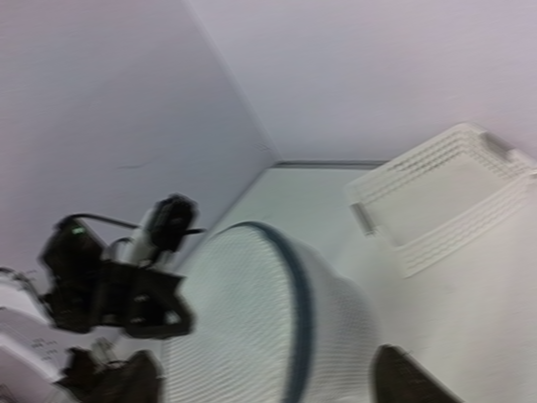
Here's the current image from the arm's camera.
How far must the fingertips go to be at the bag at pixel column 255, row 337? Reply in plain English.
The bag at pixel column 255, row 337 is located 7.3 centimetres from the end effector's fingertips.

